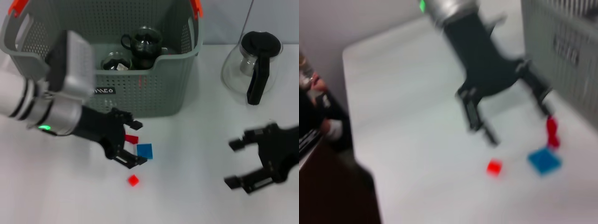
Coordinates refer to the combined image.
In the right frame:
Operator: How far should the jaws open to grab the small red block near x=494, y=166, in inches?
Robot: 0.7 inches
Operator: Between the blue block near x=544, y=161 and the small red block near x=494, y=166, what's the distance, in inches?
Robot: 2.5 inches
